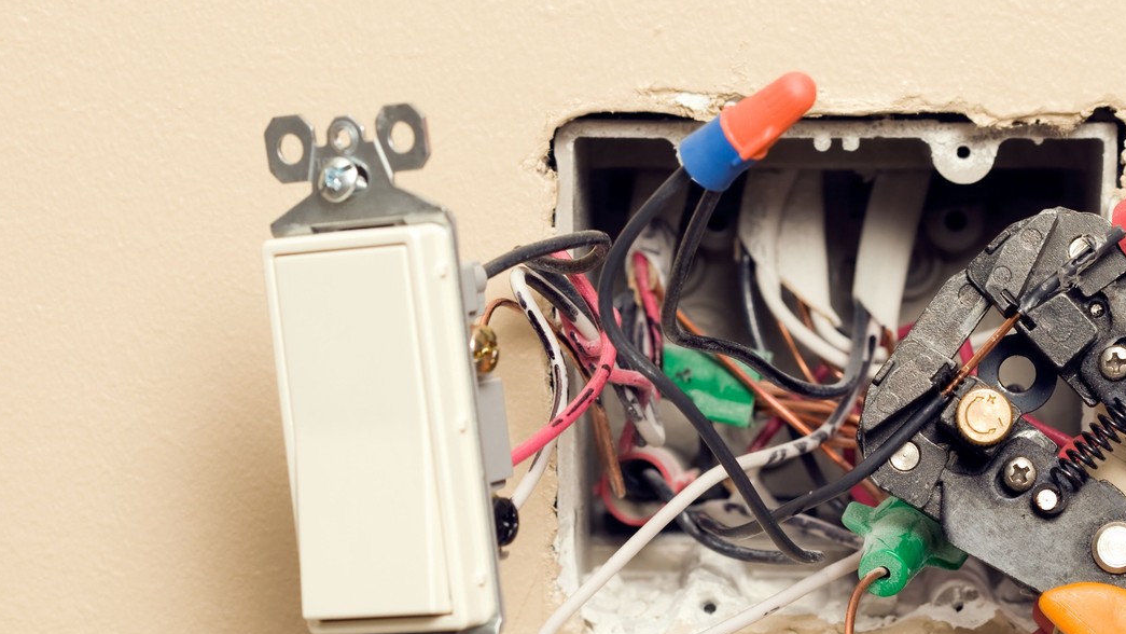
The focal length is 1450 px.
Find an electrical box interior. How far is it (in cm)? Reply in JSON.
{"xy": [731, 304], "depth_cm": 30.2}
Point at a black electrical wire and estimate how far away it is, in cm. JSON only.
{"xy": [672, 387], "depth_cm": 23.1}
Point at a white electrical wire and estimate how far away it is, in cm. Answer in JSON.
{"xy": [672, 511], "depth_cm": 24.0}
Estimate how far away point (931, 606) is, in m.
0.25
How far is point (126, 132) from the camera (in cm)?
25.4
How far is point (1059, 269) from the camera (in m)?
0.23
